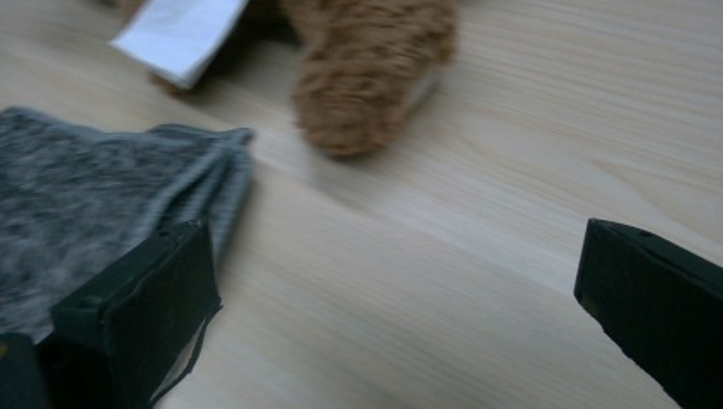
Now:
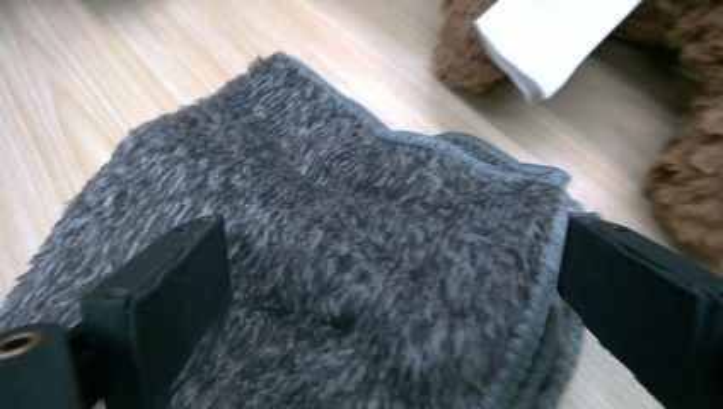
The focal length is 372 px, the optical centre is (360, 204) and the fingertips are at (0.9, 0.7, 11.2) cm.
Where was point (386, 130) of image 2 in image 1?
[101, 138]
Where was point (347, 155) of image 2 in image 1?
[60, 164]
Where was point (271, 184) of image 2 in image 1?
out of view
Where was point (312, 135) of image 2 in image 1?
[36, 159]
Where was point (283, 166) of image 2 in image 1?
[8, 187]
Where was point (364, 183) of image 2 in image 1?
[68, 179]
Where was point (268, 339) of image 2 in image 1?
out of view
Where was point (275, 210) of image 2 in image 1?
out of view
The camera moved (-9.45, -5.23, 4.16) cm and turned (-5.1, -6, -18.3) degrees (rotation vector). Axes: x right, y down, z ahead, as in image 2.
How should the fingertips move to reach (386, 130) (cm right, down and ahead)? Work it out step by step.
In image 1: (101, 138)
Lens distortion: small
With the camera's turn undone = (101, 138) rotated by (5.1, 6, 18.3) degrees = (185, 39)
Shift in x = 185 − 386 = -201 px
Pixels from centre = 185 − 360 = -175 px
Depth = (focal length × move right − pixels from centre × move ahead) / shift = (372 × (-9.45) − (-175) × 4.16) / (-201) = (-3515.4 − (-728)) / (-201) = -2787.4 / (-201) = 13.9 cm
Right of the camera = (x − centre x) × depth / focal length = (386 − 360) × 13.9 / 372 = 1.0 cm
Down from the camera = (y − centre y) × depth / focal length = (130 − 204) × 13.9 / 372 = -2.8 cm
From the fingertips = (right, down, depth) − fingertips = (1.0, -2.8, 13.9) − (0.9, 0.7, 11.2) = (0.1, -3.5, 2.7) cm
If I closed now, would that point be between the fingertips? no
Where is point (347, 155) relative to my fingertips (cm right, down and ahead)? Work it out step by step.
In image 1: (60, 164)
Lens distortion: small
With the camera's turn undone = (60, 164) rotated by (5.1, 6, 18.3) degrees = (144, 52)
Shift in x = 144 − 347 = -203 px
Pixels from centre = 144 − 360 = -216 px
Depth = (focal length × move right − pixels from centre × move ahead) / shift = (372 × (-9.45) − (-216) × 4.16) / (-203) = (-3515.4 − (-898.56)) / (-203) = -2616.84 / (-203) = 12.9 cm
Right of the camera = (x − centre x) × depth / focal length = (347 − 360) × 12.9 / 372 = -0.5 cm
Down from the camera = (y − centre y) × depth / focal length = (155 − 204) × 12.9 / 372 = -1.7 cm
From the fingertips = (right, down, depth) − fingertips = (-0.5, -1.7, 12.9) − (0.9, 0.7, 11.2) = (-1.4, -2.4, 1.7) cm
If I closed now, would that point be between the fingertips? no
